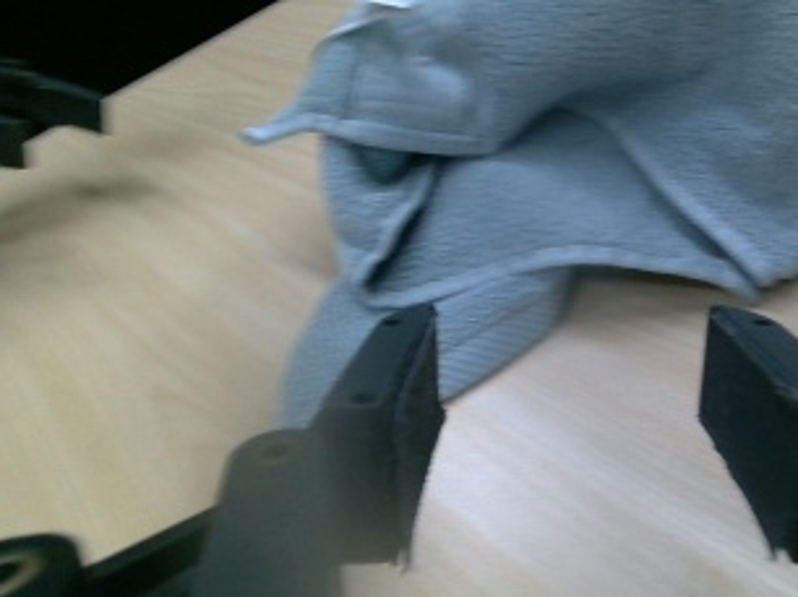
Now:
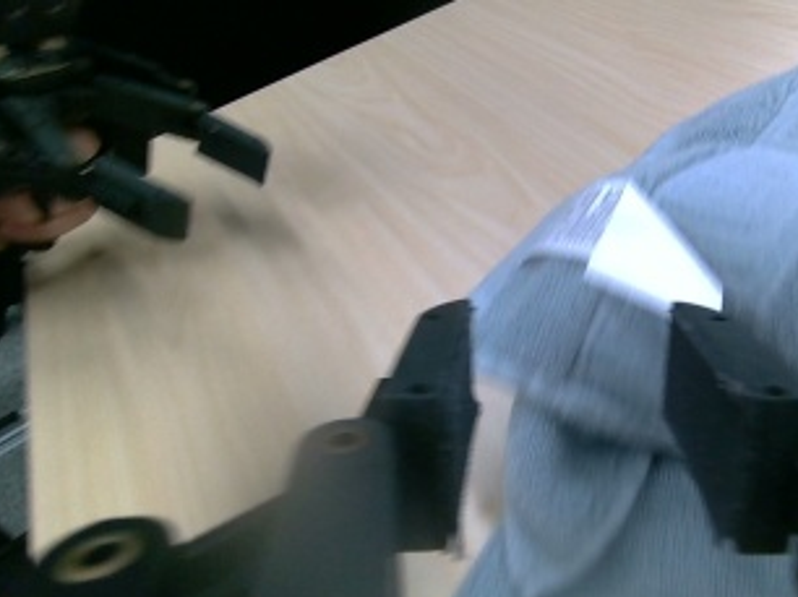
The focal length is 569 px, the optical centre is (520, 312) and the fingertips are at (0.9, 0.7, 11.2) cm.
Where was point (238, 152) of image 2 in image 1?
[71, 106]
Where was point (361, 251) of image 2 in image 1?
[227, 182]
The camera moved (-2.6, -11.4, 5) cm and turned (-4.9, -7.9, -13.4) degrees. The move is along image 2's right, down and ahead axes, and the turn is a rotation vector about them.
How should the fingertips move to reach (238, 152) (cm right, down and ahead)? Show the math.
In image 1: (71, 106)
Lens distortion: small
With the camera's turn undone = (71, 106) rotated by (4.9, 7.9, 13.4) degrees = (231, -16)
Shift in y = -16 − 152 = -168 px
Pixels from centre = -16 − 312 = -328 px
Depth = (focal length × move down − pixels from centre × move ahead) ÷ shift = (569 × (-11.4) − (-328) × 5) ÷ (-168) = (-6486.6 − (-1640)) ÷ (-168) = -4846.6 ÷ (-168) = 28.8 cm
Right of the camera = (x − centre x) × depth ÷ focal length = (238 − 520) × 28.8 ÷ 569 = -14.3 cm
Down from the camera = (y − centre y) × depth ÷ focal length = (152 − 312) × 28.8 ÷ 569 = -8.1 cm
Offset = (right, down, depth) − fingertips = (-14.3, -8.1, 28.8) − (0.9, 0.7, 11.2) = (-15.2, -8.8, 17.6) cm
Is that point where the fingertips would close? no
